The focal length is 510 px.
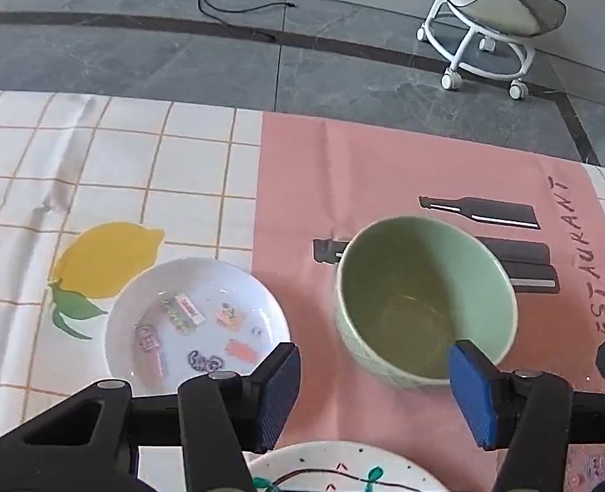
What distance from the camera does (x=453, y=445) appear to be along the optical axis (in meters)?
0.254

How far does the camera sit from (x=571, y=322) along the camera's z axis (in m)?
0.311

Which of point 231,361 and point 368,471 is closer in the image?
point 368,471

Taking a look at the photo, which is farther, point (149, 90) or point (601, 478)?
point (149, 90)

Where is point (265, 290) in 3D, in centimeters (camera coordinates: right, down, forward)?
(-2.0, 2.4, 27.3)

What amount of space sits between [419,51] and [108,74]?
0.729 m

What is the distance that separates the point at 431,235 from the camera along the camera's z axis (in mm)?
275

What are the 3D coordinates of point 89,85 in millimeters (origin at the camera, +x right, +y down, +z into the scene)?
(-427, -307, 912)

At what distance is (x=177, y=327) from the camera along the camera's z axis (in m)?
0.265

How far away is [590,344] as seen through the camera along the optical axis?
30.4cm

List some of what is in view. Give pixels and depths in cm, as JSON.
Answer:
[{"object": "white painted plate", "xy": [346, 479], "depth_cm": 23.0}, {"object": "small white dish", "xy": [195, 322], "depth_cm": 26.9}, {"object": "green bowl", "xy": [425, 301], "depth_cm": 29.2}]

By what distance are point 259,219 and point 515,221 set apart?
7.33 inches

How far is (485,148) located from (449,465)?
0.259m

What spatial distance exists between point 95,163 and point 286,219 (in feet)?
0.437

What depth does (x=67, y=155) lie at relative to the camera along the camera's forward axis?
31.3 centimetres

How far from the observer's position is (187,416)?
0.285 feet

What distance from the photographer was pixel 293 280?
0.967 ft

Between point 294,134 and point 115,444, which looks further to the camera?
point 294,134
